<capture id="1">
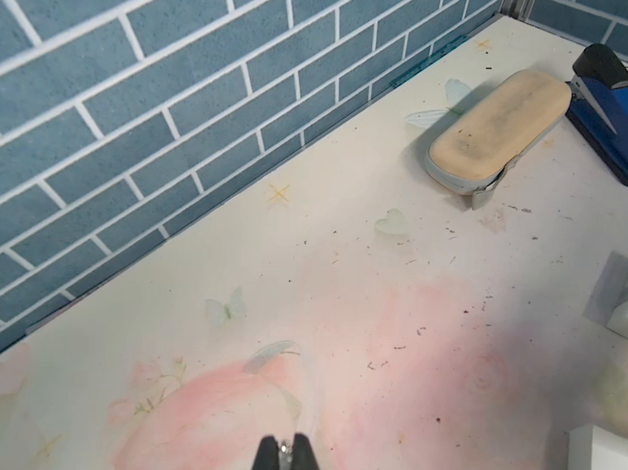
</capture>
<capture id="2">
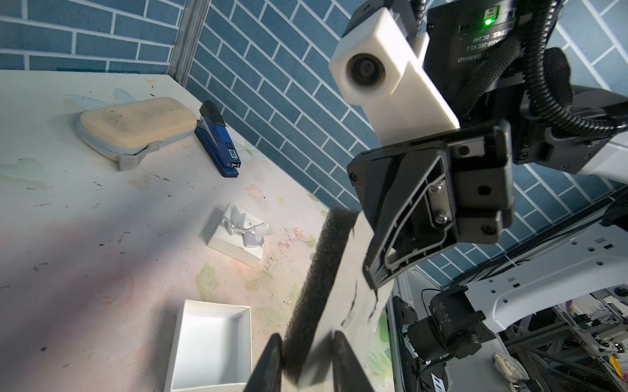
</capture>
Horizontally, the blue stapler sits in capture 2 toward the left.
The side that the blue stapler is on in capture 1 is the right.
